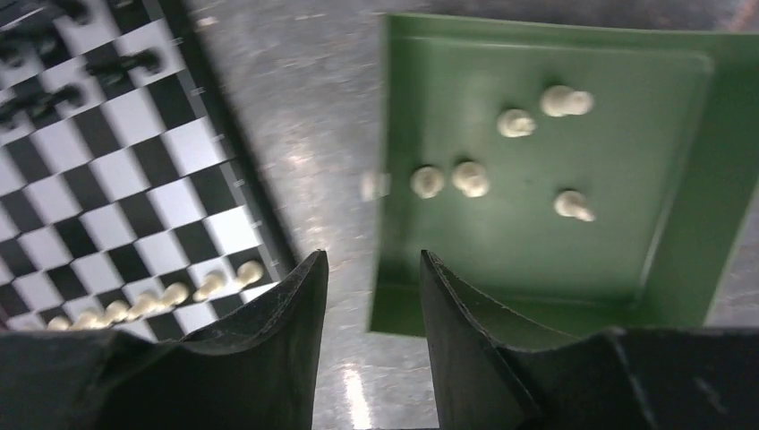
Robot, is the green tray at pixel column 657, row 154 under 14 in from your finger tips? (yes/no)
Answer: Yes.
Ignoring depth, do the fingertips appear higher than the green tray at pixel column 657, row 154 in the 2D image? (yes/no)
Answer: No.
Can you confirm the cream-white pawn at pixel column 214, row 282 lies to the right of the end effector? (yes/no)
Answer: No.
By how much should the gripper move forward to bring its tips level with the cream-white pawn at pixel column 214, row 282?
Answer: 2.6 in along the approach axis.
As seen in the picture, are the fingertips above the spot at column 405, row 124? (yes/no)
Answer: No.
